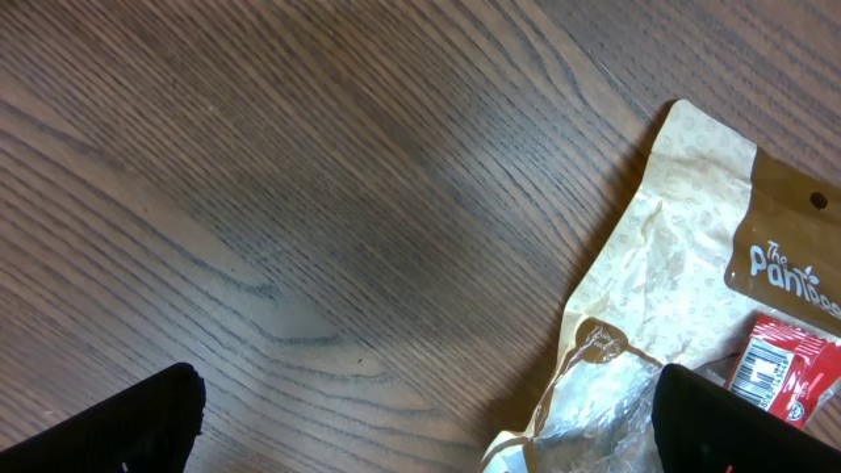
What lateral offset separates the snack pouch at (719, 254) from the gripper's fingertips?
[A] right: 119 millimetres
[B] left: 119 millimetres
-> A
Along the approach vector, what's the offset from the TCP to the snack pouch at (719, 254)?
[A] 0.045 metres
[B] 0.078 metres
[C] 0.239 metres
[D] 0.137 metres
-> B
